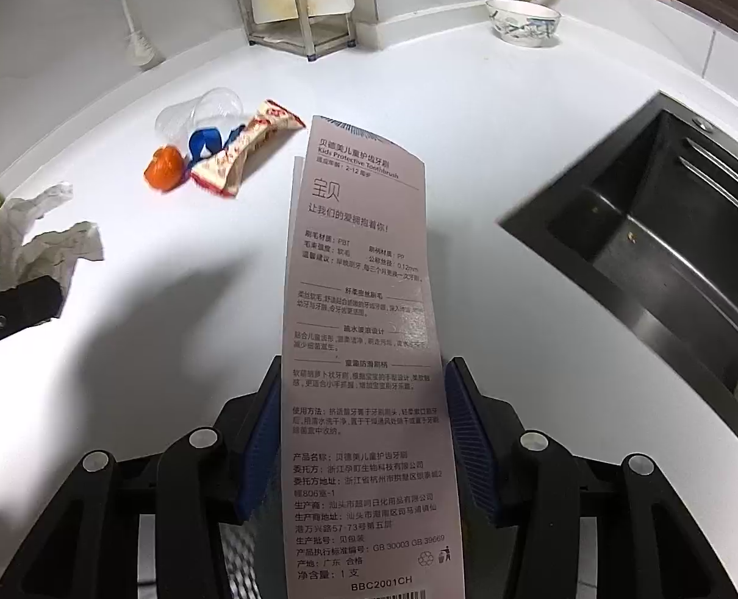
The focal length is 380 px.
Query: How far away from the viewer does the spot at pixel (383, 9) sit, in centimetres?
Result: Measured from the camera, the spot at pixel (383, 9) is 40.3 centimetres away.
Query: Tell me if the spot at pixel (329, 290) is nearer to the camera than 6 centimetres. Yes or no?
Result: no
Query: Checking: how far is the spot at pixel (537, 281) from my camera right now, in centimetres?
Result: Seen from the camera, the spot at pixel (537, 281) lies at a depth of 20.9 centimetres.
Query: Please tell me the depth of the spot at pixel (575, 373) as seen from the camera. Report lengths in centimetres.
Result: From the viewpoint of this photo, the spot at pixel (575, 373) is 17.5 centimetres away.
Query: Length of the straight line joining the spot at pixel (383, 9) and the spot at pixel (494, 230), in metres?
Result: distance from the spot at pixel (383, 9) to the spot at pixel (494, 230) is roughly 0.396 metres
